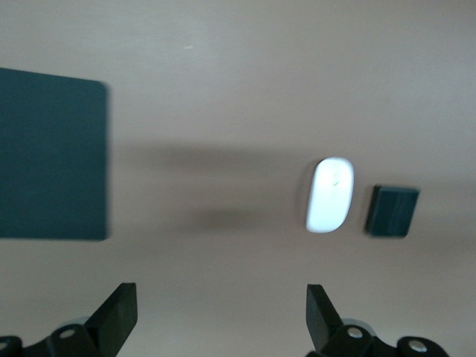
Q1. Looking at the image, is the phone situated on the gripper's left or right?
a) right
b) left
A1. a)

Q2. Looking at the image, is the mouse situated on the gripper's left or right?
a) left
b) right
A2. b)

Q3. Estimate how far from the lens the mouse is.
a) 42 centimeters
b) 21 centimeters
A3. a)

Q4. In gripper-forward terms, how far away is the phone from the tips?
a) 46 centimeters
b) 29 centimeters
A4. b)

